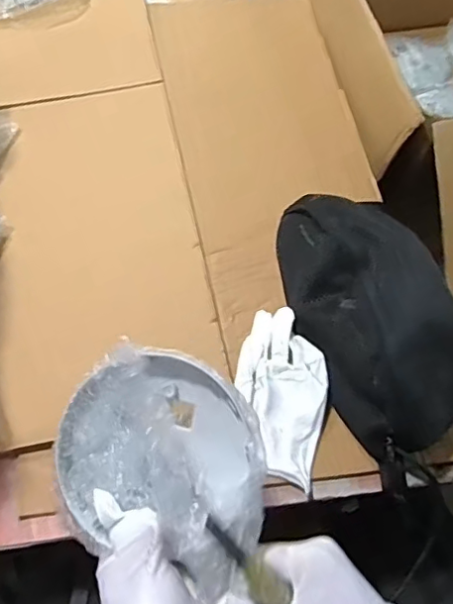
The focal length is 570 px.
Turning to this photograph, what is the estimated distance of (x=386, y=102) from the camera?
26.80 inches

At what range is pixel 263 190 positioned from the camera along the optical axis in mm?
682

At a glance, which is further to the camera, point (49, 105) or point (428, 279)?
point (49, 105)

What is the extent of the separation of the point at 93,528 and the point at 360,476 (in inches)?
9.57

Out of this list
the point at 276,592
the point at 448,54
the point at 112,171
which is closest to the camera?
the point at 276,592

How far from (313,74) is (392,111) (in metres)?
0.138

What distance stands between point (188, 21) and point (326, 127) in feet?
0.910

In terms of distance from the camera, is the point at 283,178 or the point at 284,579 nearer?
the point at 284,579

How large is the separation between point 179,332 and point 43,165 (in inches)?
10.36

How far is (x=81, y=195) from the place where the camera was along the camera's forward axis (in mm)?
634

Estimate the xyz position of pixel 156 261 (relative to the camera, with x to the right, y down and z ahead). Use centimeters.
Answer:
(-7.5, -4.3, 59.2)

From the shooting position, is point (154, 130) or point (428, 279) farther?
point (154, 130)

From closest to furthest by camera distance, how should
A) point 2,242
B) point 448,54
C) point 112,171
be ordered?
point 2,242 → point 112,171 → point 448,54

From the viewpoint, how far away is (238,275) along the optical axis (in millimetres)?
605

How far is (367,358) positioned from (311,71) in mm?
442

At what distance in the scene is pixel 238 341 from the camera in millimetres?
564

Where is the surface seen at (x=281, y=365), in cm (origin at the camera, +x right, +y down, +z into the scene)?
(5.1, 6.0, 54.6)

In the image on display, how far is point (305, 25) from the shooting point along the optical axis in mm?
796

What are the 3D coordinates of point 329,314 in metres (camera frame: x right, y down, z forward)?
(0.095, 0.011, 0.532)

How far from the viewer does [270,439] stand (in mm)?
511

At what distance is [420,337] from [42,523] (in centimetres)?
36.0

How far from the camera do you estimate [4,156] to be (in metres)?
0.632

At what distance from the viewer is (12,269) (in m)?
0.574
